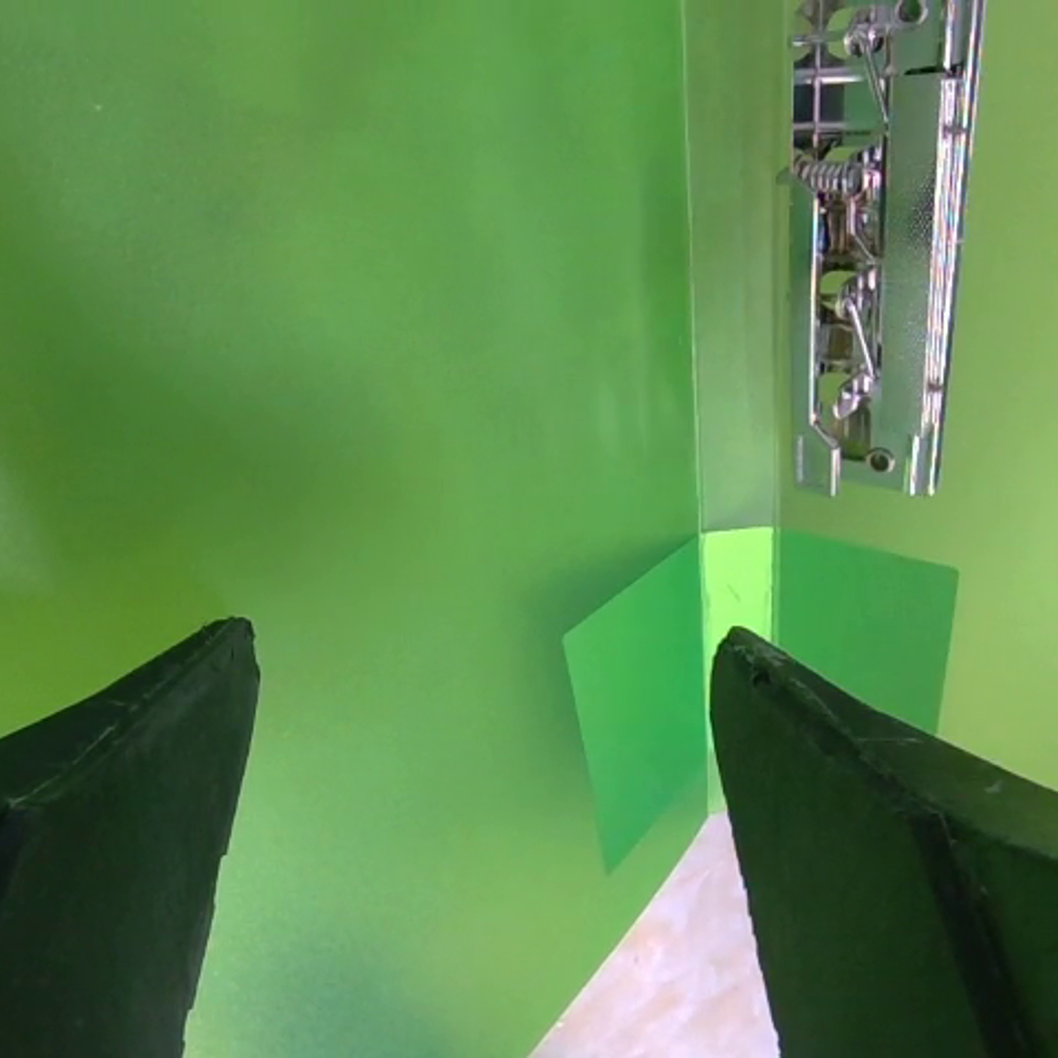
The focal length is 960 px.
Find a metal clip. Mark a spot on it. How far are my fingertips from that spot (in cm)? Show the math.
Where the fingertips would meet: pixel (474, 653), depth ≈ 14.9 cm
Metal clip: pixel (882, 54), depth ≈ 18.5 cm
Ahead = object depth − fingertip depth = 18.5 − 14.9 = 3.6 cm
Right of the fingertips ≈ 8.0 cm
Down from the fingertips ≈ -11.2 cm
Total distance = √(ahead² + right² + down²) = √(3.6² + 8.0² + (-11.2)²) = 14.2 cm
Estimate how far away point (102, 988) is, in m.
0.093
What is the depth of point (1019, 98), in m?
0.234
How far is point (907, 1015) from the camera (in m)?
0.080
